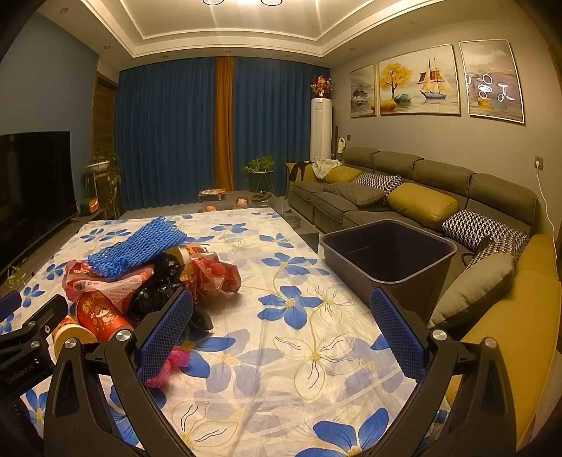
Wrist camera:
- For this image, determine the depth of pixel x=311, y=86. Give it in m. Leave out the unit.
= 3.09
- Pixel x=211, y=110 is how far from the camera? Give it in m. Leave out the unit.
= 2.92
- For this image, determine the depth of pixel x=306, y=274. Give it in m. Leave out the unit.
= 0.42
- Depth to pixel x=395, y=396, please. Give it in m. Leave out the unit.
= 0.16
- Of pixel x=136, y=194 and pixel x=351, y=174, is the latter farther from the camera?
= No
